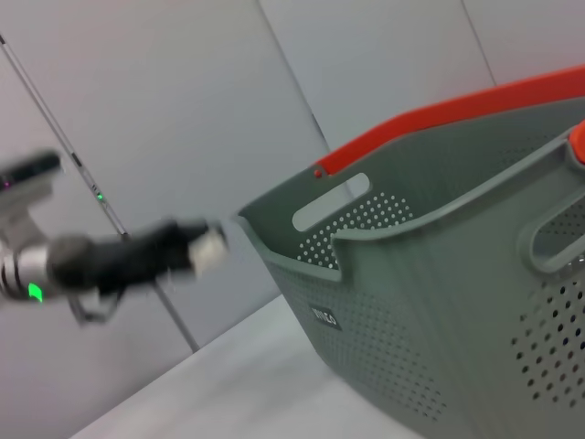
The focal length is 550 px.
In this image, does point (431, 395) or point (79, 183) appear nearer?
point (431, 395)

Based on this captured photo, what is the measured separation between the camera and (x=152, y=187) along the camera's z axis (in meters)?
0.842

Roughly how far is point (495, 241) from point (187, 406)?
20.32 inches

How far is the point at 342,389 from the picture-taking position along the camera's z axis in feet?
1.879

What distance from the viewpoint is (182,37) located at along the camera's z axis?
2.764ft

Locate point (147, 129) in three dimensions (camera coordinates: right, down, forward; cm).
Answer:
(-22.6, -13.8, 83.3)

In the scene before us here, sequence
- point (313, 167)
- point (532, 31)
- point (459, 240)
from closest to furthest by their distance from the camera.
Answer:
point (459, 240), point (532, 31), point (313, 167)

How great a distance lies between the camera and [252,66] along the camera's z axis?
34.95 inches

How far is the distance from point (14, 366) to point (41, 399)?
0.063 m

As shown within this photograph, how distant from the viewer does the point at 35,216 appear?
0.783 metres

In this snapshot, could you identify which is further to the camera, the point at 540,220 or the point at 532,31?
the point at 532,31

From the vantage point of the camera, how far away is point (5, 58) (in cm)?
75.7

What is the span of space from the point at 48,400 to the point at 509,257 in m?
0.731

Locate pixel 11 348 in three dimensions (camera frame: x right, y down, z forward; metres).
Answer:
(-0.406, 0.181, 0.791)

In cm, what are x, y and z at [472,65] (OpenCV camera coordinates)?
(19.1, -17.2, 61.5)

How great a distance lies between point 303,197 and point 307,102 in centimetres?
31.8

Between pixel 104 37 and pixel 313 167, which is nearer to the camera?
pixel 313 167

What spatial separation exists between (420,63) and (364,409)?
40.9 centimetres

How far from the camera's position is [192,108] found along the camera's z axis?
2.809ft

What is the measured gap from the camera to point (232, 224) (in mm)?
893

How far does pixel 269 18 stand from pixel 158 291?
464 mm

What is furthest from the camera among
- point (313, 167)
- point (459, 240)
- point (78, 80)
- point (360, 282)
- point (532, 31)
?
point (78, 80)

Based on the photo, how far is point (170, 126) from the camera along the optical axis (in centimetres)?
84.6
